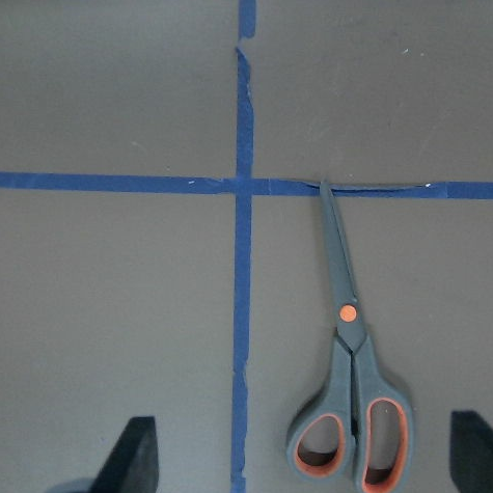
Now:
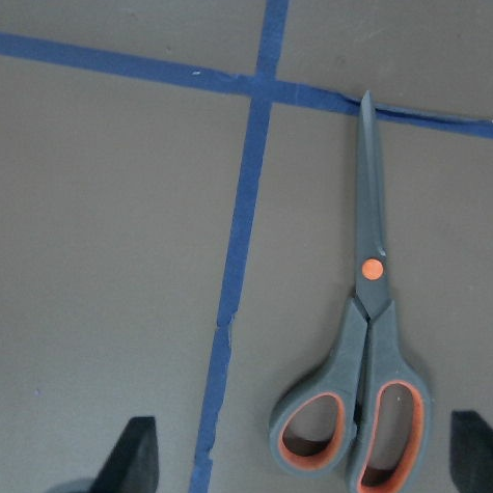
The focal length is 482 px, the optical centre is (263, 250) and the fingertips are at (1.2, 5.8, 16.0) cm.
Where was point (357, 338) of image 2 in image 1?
[344, 369]
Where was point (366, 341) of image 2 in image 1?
[352, 370]
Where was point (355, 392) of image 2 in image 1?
[349, 411]
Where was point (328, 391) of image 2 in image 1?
[327, 413]
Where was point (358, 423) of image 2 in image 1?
[355, 435]
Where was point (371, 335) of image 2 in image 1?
[354, 365]
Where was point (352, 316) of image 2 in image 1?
[337, 351]
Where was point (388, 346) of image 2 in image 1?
[370, 371]
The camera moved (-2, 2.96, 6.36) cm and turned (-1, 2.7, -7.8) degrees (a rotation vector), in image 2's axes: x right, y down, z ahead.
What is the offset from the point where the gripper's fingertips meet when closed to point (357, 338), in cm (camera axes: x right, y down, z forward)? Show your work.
In image 1: (344, 369)
Lens distortion: small
Without the rotation = (344, 369) rotated by (1, -2.7, 7.8) degrees = (304, 368)
Shift in x = 304 - 357 = -53 px
Pixels from centre = 304 - 263 = 41 px
Depth = (focal length * move right - pixels from centre * move ahead) / shift = (482 * (-2) - 41 * 6.36) / (-53) = (-964 - 260.76) / (-53) = -1224.76 / (-53) = 23.1 cm
Right of the camera = (x - centre x) * depth / focal length = (357 - 263) * 23.1 / 482 = 4.5 cm
Down from the camera = (y - centre y) * depth / focal length = (338 - 250) * 23.1 / 482 = 4.2 cm
Offset = (right, down, depth) - fingertips = (4.5, 4.2, 23.1) - (1.2, 5.8, 16.0) = (3.3, -1.6, 7.1) cm
Would closing now pinch that exact spot? no
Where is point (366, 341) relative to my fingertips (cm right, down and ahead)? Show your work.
In image 1: (352, 370)
Lens distortion: small
Without the rotation = (352, 370) rotated by (1, -2.7, 7.8) degrees = (312, 370)
Shift in x = 312 - 366 = -54 px
Pixels from centre = 312 - 263 = 49 px
Depth = (focal length * move right - pixels from centre * move ahead) / shift = (482 * (-2) - 49 * 6.36) / (-54) = (-964 - 311.64) / (-54) = -1275.64 / (-54) = 23.6 cm
Right of the camera = (x - centre x) * depth / focal length = (366 - 263) * 23.6 / 482 = 5.0 cm
Down from the camera = (y - centre y) * depth / focal length = (341 - 250) * 23.6 / 482 = 4.5 cm
Offset = (right, down, depth) - fingertips = (5.0, 4.5, 23.6) - (1.2, 5.8, 16.0) = (3.8, -1.3, 7.6) cm
Would closing now pinch that exact spot? no
